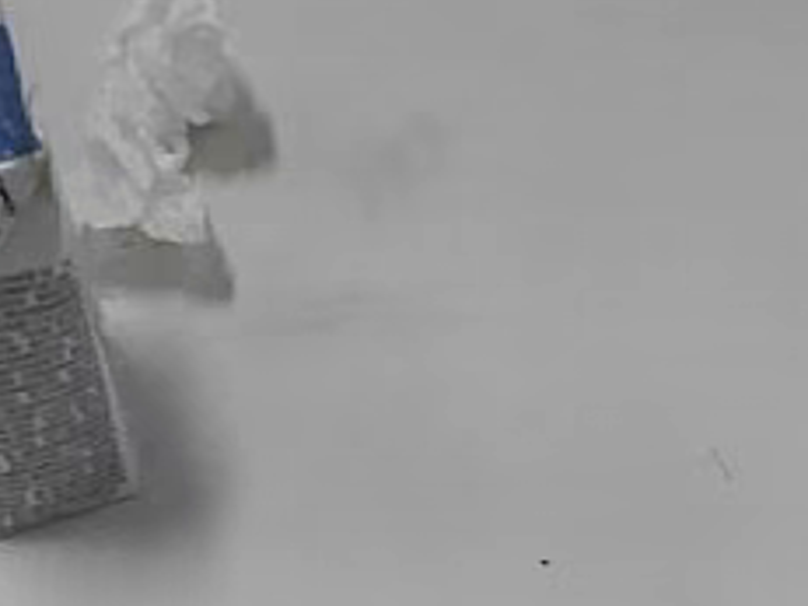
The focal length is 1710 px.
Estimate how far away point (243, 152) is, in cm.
48.7
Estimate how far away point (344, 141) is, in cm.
49.1
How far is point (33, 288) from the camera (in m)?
0.35
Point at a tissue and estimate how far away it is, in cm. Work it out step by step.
Pixel: (166, 82)
Opposite edges: (95, 94), (214, 120)
Size in the image = √((214 − 95)² + (120 − 94)²) = 122 px
True size ≈ 3.3 cm
Depth = focal length × true size / size in the image = 1710 × 3.3 / 122 = 46.3 cm
